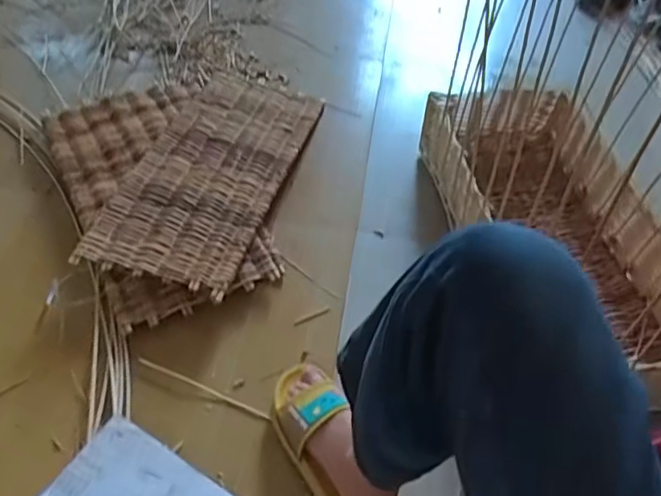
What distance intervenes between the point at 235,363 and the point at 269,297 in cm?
12.2

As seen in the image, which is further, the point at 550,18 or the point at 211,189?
the point at 550,18

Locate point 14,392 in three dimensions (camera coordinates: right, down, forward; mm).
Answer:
(-452, 206, 846)

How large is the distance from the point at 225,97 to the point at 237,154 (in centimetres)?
18.9

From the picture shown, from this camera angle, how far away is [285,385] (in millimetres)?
826

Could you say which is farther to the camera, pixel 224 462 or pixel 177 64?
pixel 177 64

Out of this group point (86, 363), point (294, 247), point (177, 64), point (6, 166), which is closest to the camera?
point (86, 363)

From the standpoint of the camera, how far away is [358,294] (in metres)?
1.007

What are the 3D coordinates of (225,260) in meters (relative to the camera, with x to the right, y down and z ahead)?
(-0.166, 0.020, 0.937)

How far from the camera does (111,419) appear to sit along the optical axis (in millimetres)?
792

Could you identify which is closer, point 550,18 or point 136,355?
point 136,355

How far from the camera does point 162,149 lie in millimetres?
1085

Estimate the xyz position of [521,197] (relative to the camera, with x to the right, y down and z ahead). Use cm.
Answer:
(36.2, -9.7, 112.0)

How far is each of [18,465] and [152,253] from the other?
0.345 m

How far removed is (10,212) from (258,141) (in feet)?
1.587

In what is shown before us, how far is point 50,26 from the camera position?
1.397 metres

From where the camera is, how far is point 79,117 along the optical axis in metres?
1.159

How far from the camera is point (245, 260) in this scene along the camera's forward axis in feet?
3.168

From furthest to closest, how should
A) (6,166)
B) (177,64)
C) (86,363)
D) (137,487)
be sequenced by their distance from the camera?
(177,64)
(6,166)
(86,363)
(137,487)

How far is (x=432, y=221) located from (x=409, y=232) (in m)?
0.061

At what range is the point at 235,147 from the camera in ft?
3.564

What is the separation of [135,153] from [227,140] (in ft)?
0.560

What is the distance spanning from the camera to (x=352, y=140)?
4.074 feet
